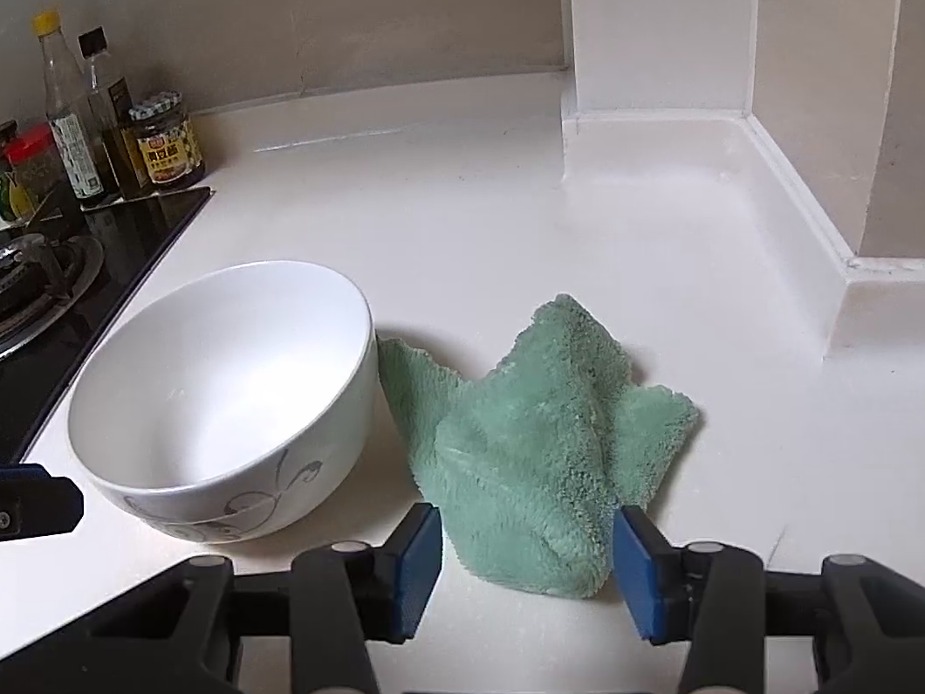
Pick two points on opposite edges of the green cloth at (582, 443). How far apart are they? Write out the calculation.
True size ≈ 13.4 cm
Edges: (418, 484), (698, 415)
Size in pixels = √((698 − 418)² + (484 − 415)²) = 288 px
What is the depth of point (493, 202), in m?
0.494
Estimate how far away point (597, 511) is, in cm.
24.9
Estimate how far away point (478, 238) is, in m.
0.457
